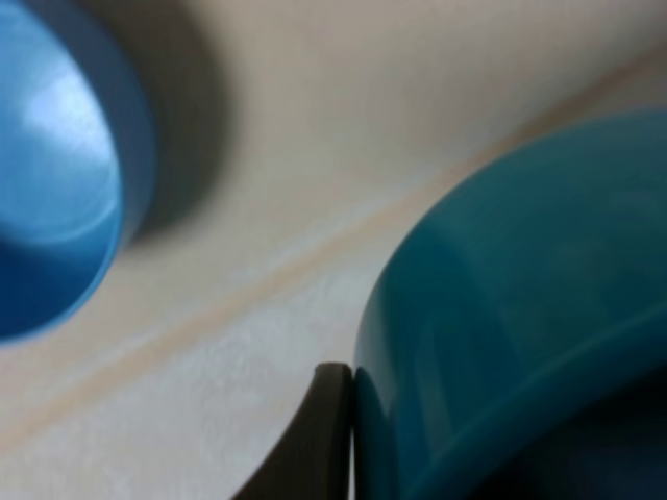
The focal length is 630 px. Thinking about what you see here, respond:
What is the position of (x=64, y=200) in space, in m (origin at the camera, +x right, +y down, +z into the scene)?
(-0.103, -0.018, 0.247)

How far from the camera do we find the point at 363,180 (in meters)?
0.240

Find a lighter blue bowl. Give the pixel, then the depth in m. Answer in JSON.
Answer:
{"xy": [48, 208], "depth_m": 0.248}

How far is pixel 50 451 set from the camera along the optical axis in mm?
280

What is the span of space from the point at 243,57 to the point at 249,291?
9.0 cm

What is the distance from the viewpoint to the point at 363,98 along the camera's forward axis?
233mm

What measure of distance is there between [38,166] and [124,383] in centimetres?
9.5

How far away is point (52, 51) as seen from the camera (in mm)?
232

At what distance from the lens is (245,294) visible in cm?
25.6

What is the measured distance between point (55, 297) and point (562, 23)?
0.201 metres

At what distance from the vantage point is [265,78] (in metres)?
0.233

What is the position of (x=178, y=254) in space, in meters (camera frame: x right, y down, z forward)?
(-0.061, 0.003, 0.253)

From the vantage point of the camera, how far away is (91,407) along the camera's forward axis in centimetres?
27.2

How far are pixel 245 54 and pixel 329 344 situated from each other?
0.384 ft

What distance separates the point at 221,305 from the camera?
25.8 cm
